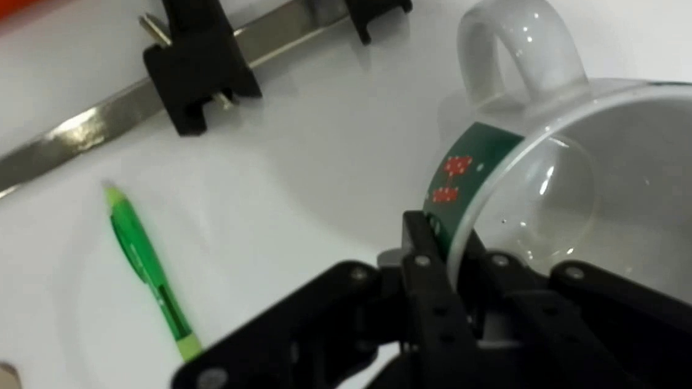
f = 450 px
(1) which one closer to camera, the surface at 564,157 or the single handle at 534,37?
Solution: the single handle at 534,37
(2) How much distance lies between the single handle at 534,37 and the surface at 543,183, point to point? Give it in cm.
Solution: 9.1 cm
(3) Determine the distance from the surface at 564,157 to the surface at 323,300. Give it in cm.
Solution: 15.4 cm
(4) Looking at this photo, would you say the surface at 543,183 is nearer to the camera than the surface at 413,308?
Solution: no
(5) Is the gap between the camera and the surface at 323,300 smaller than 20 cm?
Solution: yes
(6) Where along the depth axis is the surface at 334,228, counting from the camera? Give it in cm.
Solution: 23.2 cm
